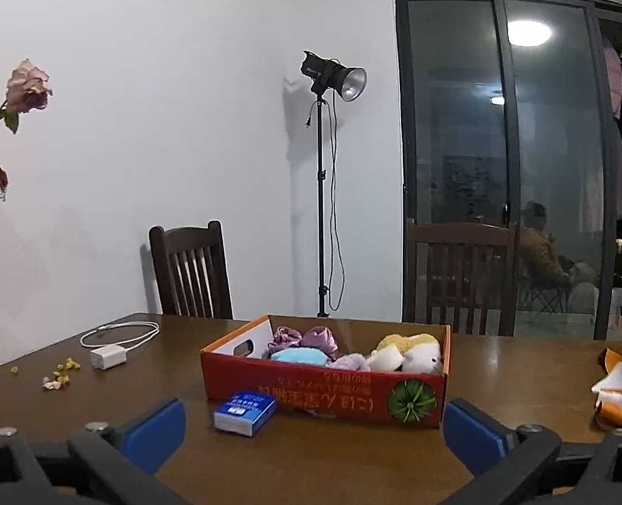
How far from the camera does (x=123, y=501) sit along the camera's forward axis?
2.19 inches

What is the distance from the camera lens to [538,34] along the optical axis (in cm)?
188.2

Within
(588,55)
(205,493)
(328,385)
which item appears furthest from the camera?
(588,55)

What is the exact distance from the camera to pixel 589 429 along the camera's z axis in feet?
1.328

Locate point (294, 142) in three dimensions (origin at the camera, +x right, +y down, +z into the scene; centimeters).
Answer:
(-9.0, -59.3, 222.4)

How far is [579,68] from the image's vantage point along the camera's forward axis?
6.019 feet

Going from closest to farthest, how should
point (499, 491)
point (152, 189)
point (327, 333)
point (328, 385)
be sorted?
point (499, 491), point (328, 385), point (327, 333), point (152, 189)

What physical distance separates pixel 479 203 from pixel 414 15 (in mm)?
1147

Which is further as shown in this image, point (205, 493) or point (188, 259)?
point (188, 259)

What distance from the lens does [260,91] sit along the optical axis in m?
1.877

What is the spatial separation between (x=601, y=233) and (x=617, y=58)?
1.230 metres

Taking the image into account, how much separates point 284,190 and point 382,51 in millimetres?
932

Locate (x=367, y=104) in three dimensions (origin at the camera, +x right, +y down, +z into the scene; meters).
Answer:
(0.292, -0.789, 2.124)

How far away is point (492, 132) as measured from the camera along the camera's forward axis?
2063 millimetres

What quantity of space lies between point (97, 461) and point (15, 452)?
19 millimetres

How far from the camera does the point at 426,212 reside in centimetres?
221.7

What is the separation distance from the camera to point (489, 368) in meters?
0.639

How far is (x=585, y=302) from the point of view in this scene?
78.01 inches

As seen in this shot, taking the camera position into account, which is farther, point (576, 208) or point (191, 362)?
point (576, 208)

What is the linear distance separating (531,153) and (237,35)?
5.176ft

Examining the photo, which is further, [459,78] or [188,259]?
[459,78]

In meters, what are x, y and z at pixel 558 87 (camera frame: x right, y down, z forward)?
(1.335, -0.951, 1.899)

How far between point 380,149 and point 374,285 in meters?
0.712
